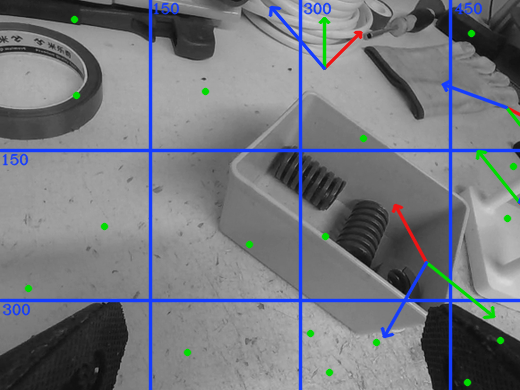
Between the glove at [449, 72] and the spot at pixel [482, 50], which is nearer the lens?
the glove at [449, 72]
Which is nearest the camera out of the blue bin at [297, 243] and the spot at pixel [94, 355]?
the spot at pixel [94, 355]
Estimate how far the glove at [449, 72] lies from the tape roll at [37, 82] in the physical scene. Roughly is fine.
approx. 49 cm
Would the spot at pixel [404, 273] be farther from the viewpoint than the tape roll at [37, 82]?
no
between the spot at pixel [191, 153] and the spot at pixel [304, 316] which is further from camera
the spot at pixel [191, 153]
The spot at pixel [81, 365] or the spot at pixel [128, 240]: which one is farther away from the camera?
the spot at pixel [128, 240]
